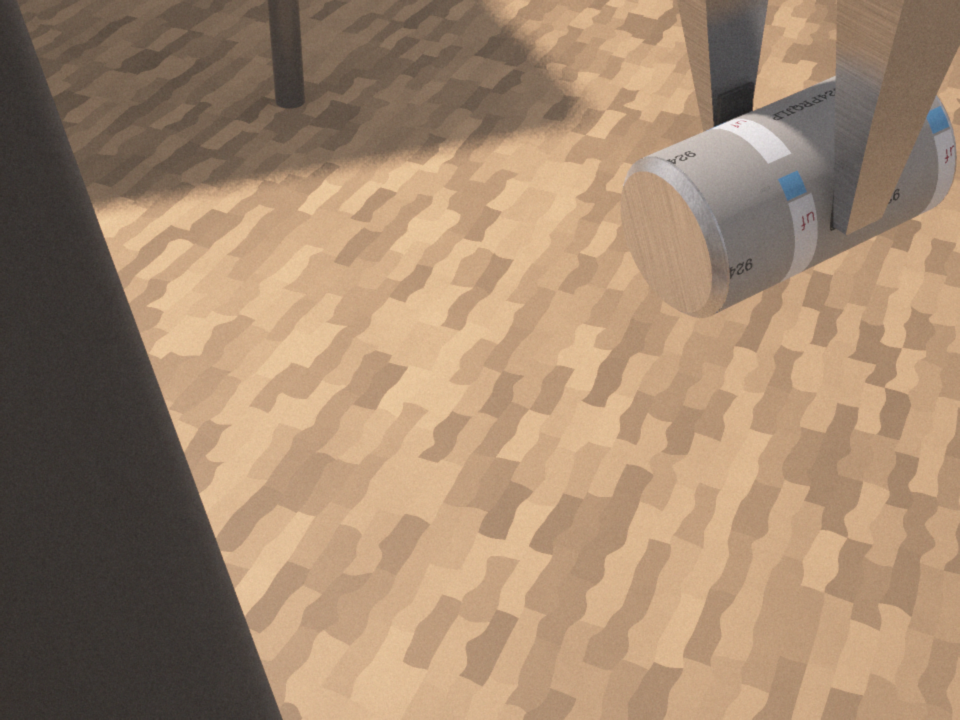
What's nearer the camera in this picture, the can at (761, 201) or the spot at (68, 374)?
In the depth comparison of the can at (761, 201) and the spot at (68, 374), the closer one is the spot at (68, 374).

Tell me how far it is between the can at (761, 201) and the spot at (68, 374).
Measured point to point, the can at (761, 201) and the spot at (68, 374) are 34.8 centimeters apart.

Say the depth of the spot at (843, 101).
The range from the camera to the spot at (843, 101) is 45.3 centimeters.

